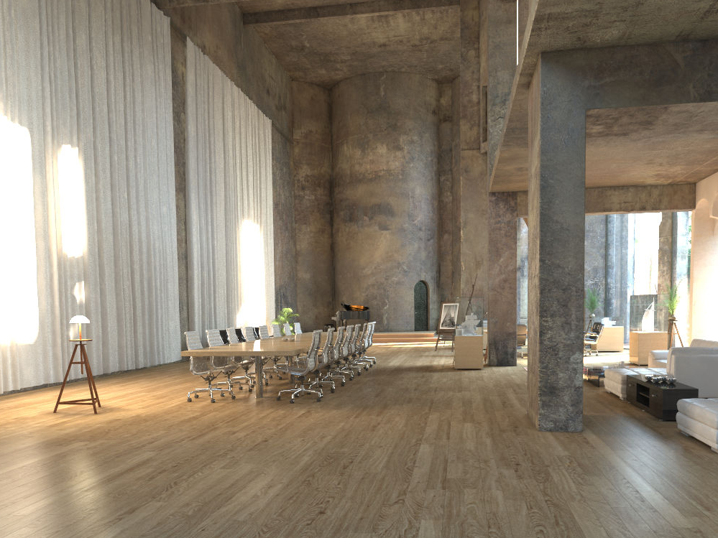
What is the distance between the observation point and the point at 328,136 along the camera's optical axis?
3057 cm

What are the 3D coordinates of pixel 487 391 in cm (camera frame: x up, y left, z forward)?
(-190, -200, 966)

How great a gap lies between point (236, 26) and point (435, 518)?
2153 centimetres

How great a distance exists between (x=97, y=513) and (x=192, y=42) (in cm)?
1699

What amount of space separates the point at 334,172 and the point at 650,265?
1609 cm

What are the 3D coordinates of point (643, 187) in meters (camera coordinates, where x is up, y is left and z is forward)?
(1.70, -6.05, 13.80)

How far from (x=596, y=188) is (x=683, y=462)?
983 cm

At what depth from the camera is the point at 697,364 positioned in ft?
27.6

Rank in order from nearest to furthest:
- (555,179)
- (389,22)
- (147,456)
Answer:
(147,456) < (555,179) < (389,22)

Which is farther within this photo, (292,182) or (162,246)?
(292,182)

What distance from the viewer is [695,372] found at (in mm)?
8411

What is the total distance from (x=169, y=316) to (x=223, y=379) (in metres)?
4.40

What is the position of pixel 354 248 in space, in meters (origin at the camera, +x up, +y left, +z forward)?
(0.90, 0.19, 28.67)

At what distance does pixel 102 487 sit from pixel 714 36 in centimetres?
680

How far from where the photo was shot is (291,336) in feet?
44.4

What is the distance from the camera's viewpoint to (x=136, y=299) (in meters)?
14.2

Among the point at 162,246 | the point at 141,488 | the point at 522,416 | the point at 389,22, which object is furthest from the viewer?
the point at 389,22

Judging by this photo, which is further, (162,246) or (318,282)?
(318,282)

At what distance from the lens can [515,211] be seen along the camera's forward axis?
14200 mm

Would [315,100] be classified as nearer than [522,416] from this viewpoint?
No

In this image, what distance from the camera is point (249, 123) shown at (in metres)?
22.8

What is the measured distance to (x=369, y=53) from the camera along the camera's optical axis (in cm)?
2670

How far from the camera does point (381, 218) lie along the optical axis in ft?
92.7
